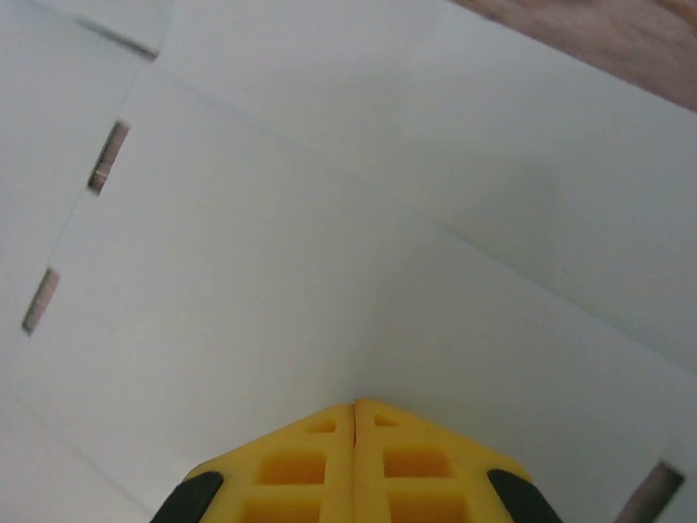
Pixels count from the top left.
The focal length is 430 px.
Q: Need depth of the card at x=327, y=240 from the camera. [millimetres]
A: ~99 mm
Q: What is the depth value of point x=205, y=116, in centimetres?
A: ~10.6 cm
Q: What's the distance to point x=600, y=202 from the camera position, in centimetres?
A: ~8.5 cm
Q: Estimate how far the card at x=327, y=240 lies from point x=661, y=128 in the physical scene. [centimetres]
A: ~7.0 cm
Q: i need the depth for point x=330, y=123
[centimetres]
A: ~9.8 cm
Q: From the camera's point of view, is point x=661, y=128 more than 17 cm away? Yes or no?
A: no
